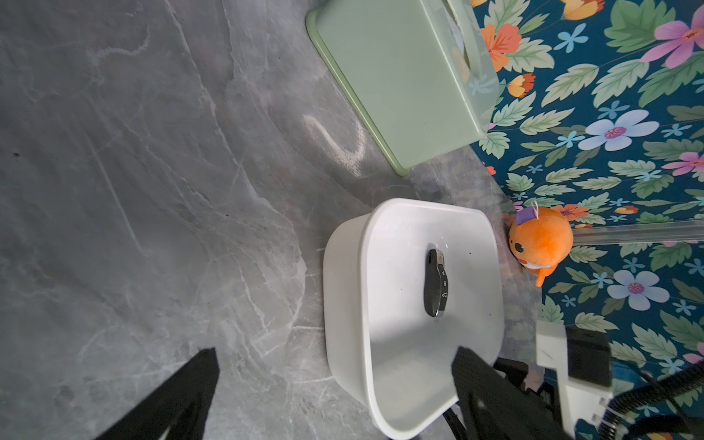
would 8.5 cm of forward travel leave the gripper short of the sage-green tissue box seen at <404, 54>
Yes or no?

Yes.

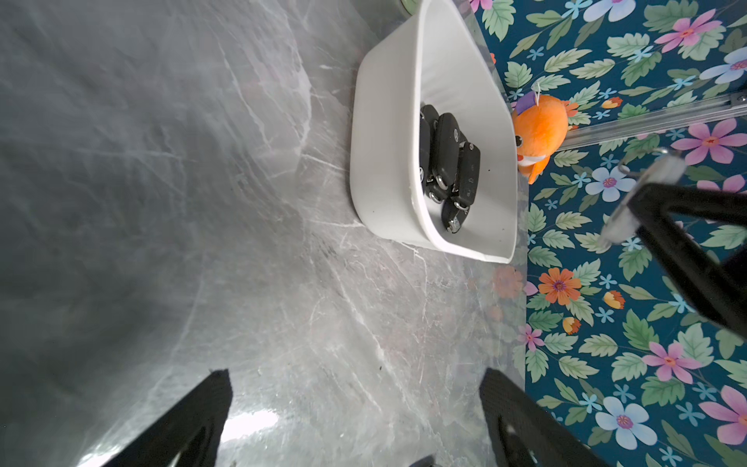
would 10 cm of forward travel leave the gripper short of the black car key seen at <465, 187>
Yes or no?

Yes.

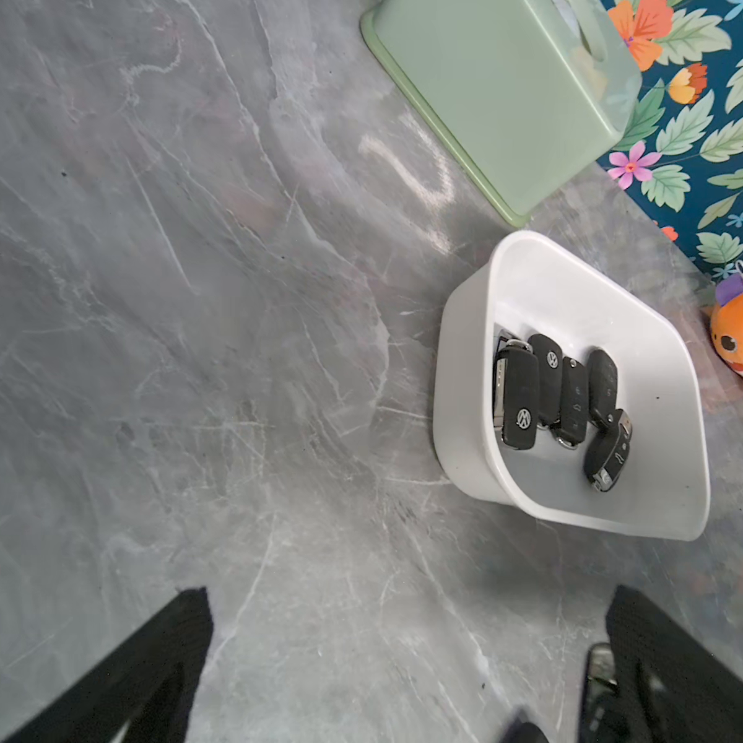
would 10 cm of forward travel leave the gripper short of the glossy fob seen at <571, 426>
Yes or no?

Yes.

